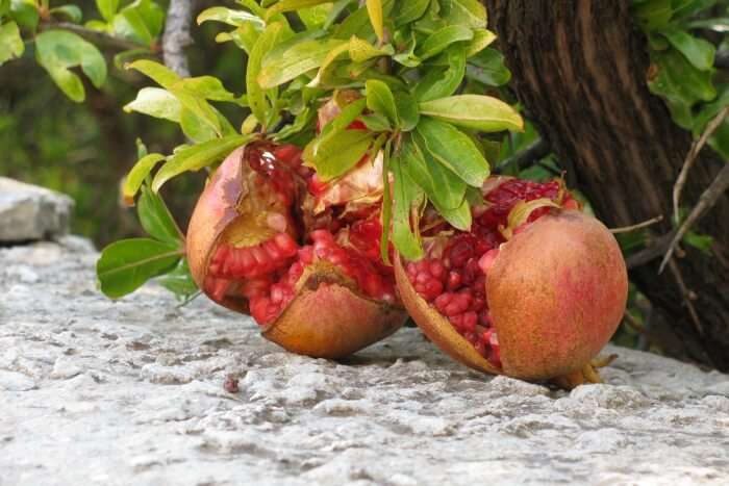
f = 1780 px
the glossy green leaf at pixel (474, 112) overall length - 0.044 m
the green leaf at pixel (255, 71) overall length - 0.047 m
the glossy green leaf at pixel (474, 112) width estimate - 0.014 m
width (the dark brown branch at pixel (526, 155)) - 0.009 m
